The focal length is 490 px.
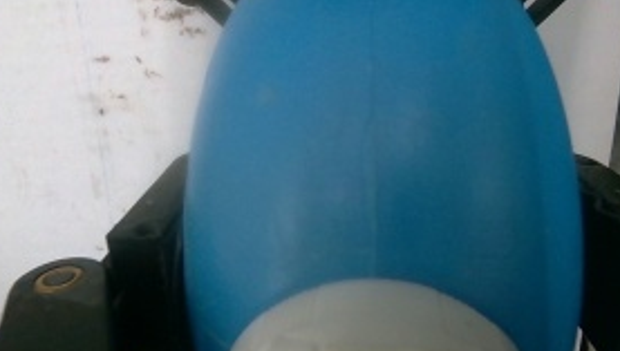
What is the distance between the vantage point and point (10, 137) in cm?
31.4

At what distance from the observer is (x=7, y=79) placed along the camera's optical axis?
0.300 metres

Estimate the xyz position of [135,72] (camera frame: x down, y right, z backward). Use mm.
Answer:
(-61, -102, -285)

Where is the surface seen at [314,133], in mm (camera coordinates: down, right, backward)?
(-6, 1, -67)

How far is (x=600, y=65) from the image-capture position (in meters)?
0.241

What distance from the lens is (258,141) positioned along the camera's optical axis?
6.9 cm

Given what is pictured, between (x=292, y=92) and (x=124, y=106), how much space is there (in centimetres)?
25.1

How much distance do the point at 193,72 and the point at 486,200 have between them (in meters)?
0.240

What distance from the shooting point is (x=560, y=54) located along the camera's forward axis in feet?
0.797

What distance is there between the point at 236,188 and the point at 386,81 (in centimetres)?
2.6

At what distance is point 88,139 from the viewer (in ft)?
1.000

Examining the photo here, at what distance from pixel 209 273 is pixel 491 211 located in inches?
1.60

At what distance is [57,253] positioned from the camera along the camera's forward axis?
0.337 m

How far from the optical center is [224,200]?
0.071 metres

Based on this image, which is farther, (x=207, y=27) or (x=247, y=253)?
(x=207, y=27)

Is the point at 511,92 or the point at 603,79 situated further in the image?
the point at 603,79

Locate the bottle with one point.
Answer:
(379, 133)
